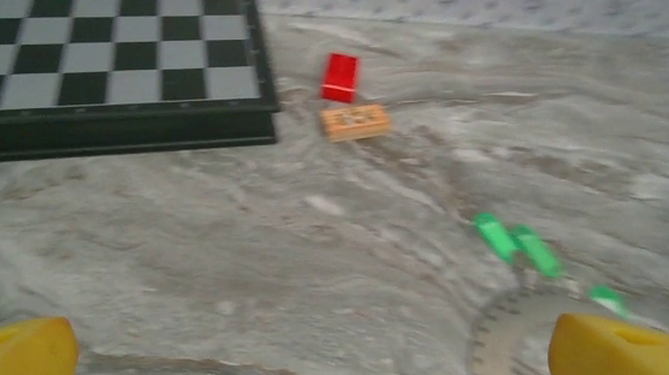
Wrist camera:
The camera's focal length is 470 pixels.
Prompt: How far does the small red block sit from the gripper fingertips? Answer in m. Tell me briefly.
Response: Looks like 0.382 m.

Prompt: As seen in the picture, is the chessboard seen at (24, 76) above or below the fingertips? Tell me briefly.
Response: In the picture, the chessboard seen at (24, 76) is above the fingertips.

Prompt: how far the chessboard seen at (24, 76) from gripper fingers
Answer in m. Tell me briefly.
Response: roughly 0.386 m

